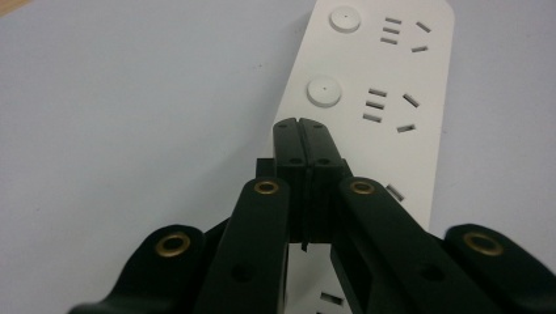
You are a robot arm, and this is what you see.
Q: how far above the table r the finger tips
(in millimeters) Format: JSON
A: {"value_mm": 38}
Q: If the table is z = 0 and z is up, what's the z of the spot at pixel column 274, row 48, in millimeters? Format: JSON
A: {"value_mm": 0}
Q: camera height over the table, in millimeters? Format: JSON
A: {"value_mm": 137}
